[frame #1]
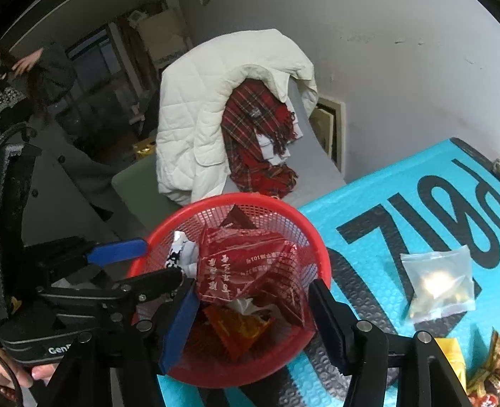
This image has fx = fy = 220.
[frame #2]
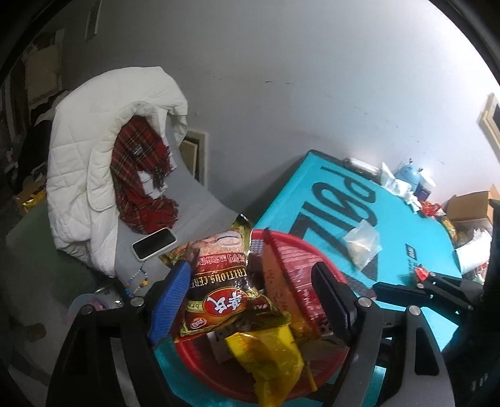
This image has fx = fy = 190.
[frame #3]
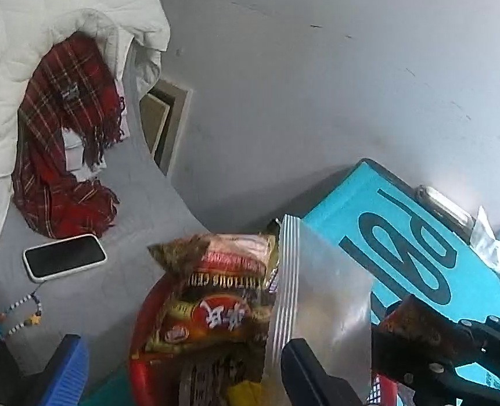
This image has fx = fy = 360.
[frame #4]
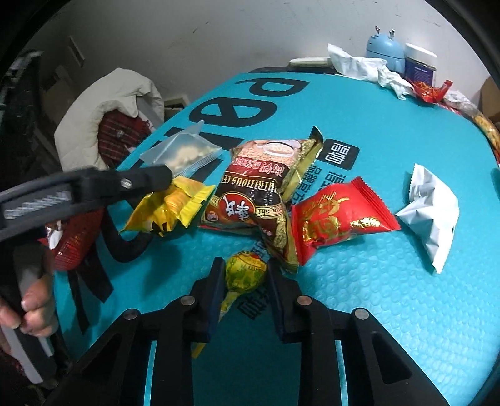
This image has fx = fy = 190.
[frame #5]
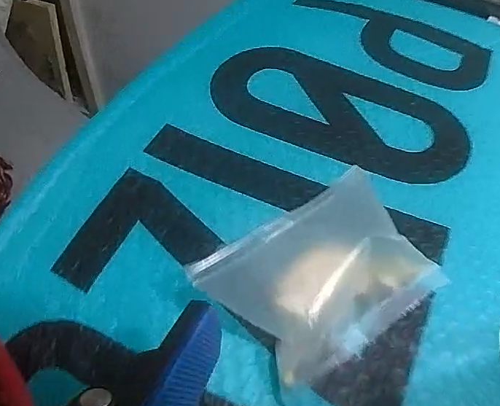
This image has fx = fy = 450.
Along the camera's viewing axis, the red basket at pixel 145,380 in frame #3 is 0.152 m out.
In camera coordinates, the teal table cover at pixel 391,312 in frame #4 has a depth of 0.085 m.
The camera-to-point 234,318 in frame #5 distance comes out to 0.192 m.
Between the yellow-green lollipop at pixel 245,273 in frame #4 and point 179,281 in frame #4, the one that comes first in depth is the yellow-green lollipop at pixel 245,273 in frame #4.
